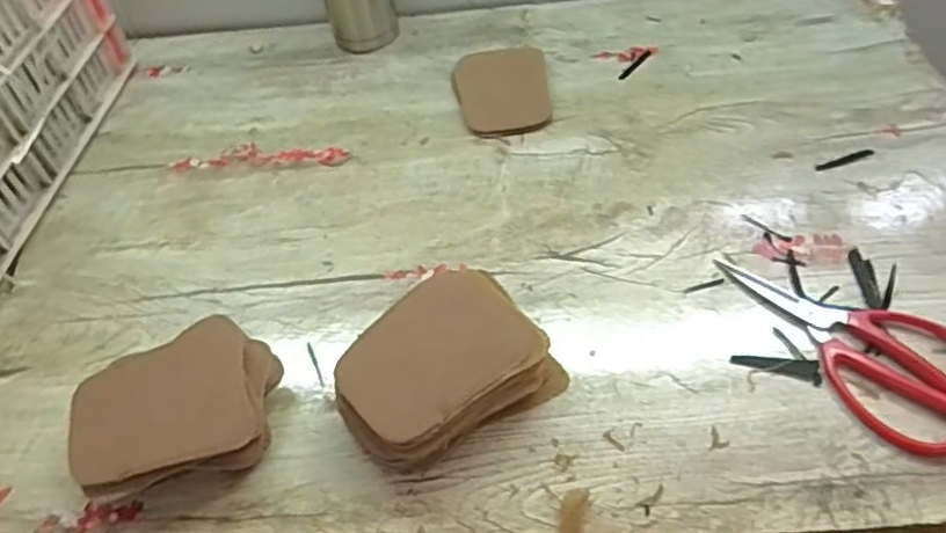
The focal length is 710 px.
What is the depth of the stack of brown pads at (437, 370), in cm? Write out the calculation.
Edge pixels: (346, 426), (535, 322)
Real size ~ 14.2 cm
Size in the image = sqrt((535 - 346)**2 + (426 - 322)**2) = 216 px
Depth = focal length * real size / size in the image = 710 * 14.2 / 216 = 46.7 cm
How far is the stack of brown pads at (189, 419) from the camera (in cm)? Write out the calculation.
Edge pixels: (69, 428), (282, 376)
Real size ~ 14.5 cm
Size in the image = sqrt((282 - 69)**2 + (428 - 376)**2) = 219 px
Depth = focal length * real size / size in the image = 710 * 14.5 / 219 = 47.0 cm
